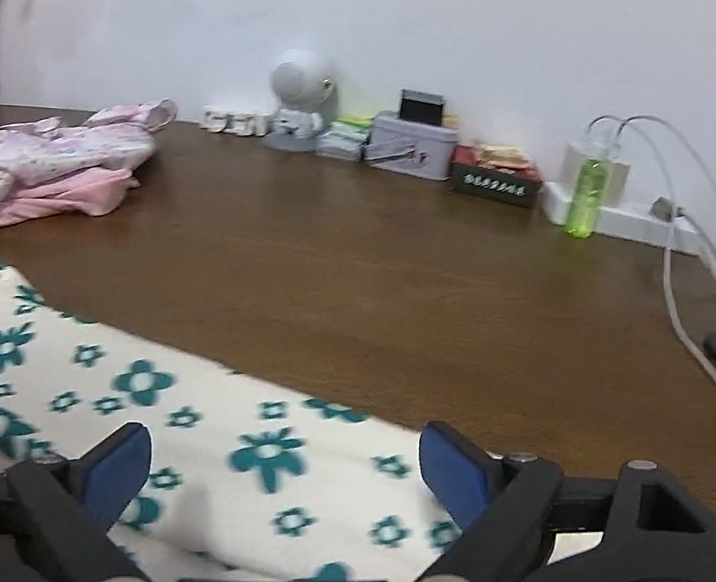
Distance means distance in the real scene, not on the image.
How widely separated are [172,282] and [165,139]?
1.256ft

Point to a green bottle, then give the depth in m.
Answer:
(587,198), 0.562 m

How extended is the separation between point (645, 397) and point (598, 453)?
8.0 cm

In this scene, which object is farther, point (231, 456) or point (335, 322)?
point (335, 322)

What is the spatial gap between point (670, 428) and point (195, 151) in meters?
0.582

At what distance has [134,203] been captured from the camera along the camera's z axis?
1.576 ft

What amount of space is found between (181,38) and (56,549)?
817mm

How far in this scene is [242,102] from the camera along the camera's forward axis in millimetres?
758

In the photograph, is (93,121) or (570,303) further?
(93,121)

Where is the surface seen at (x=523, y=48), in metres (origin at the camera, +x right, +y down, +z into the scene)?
(0.216, -0.306, 0.634)

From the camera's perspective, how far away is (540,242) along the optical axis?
0.538 metres

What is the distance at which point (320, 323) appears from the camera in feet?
1.154

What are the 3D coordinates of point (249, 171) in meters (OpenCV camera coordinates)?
(-0.119, -0.133, 0.596)

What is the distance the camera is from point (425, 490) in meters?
0.203

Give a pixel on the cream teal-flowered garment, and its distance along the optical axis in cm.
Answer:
(141, 389), 22.9 cm

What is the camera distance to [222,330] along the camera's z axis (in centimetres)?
32.8

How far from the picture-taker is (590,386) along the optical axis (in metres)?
0.337

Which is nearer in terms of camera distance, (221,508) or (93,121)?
(221,508)

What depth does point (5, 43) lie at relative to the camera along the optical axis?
79.2 centimetres

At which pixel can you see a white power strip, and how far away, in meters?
[648,220], 0.589 meters

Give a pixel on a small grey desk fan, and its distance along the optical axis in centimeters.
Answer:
(299,99), 67.1 centimeters

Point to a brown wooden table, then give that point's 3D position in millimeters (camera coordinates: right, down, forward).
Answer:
[362, 257], at (3, -27, 447)
